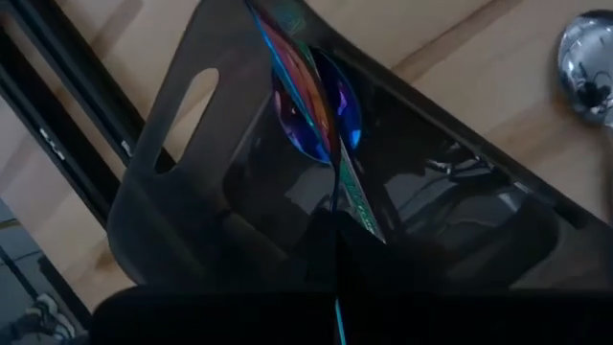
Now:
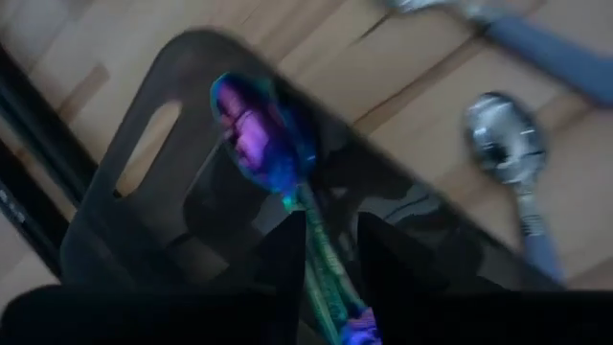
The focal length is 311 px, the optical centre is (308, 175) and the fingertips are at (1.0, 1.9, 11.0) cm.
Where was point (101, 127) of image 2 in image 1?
[137, 70]
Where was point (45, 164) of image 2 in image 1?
[85, 106]
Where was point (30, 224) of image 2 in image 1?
[70, 164]
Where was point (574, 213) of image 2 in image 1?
out of view
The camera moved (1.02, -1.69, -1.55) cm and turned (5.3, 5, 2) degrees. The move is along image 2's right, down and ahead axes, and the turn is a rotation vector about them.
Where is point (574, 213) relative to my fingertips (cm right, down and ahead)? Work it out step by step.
Same point in image 1: out of view, so can't triangulate
Depth ≈ 16.7 cm
Right of the camera ≈ 14.5 cm
Down from the camera ≈ 2.1 cm
From the fingertips = (right, down, depth) - fingertips = (14.5, 2.1, 16.7) - (1.0, 1.9, 11.0) = (13.5, 0.2, 5.7) cm
Would closing now pinch that exact spot? no
